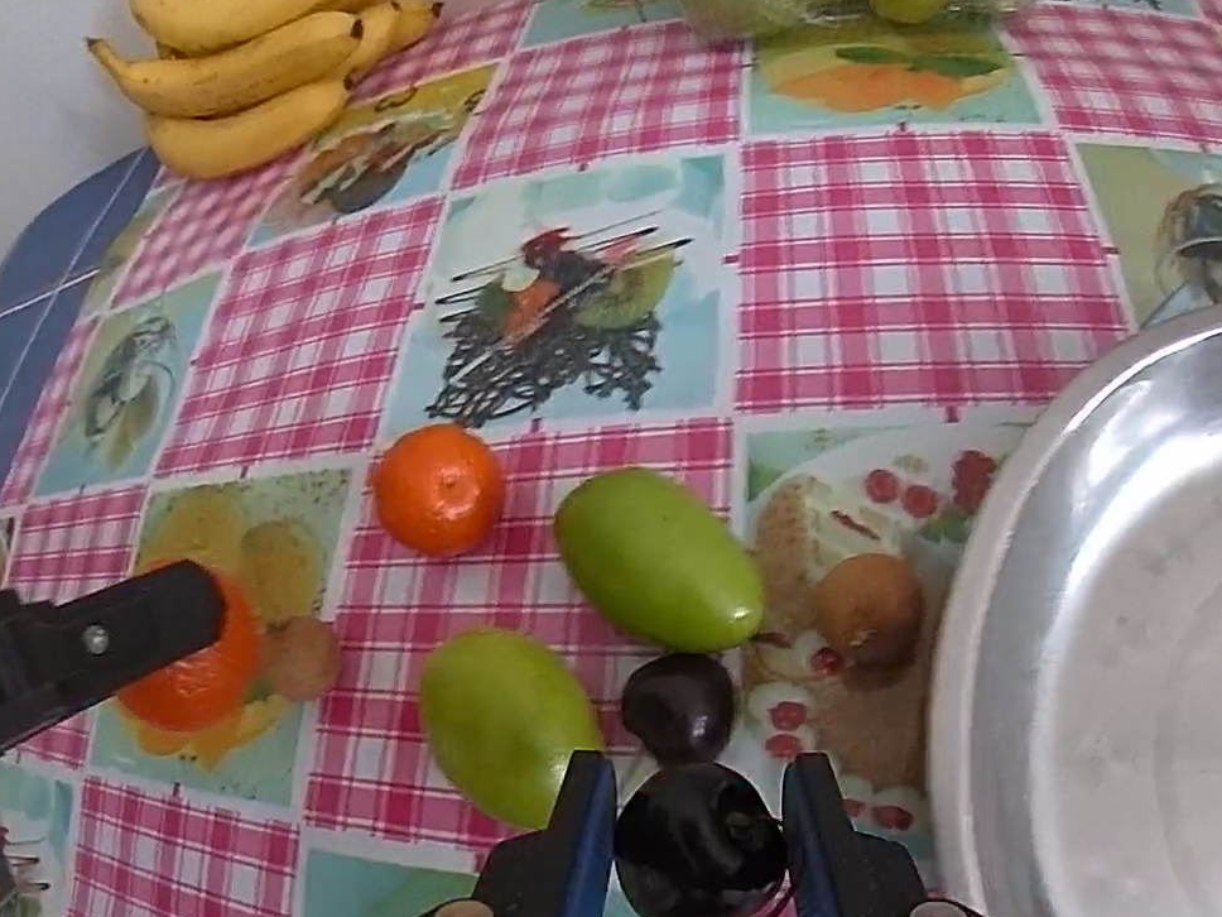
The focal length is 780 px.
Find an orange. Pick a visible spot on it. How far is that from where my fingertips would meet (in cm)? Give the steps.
Where the fingertips would meet: at (696, 783), depth ≈ 12.9 cm
Orange: at (439, 485), depth ≈ 19.8 cm
Ahead = object depth − fingertip depth = 19.8 − 12.9 = 6.9 cm
Right of the fingertips ≈ -6.8 cm
Down from the fingertips ≈ -5.9 cm
Total distance = √(ahead² + right² + down²) = √(6.9² + (-6.8)² + (-5.9)²) = 11.3 cm
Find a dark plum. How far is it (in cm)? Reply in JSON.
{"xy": [699, 850], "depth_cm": 11.1}
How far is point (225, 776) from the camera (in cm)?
21.2
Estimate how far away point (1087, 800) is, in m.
0.159
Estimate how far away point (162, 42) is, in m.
0.297
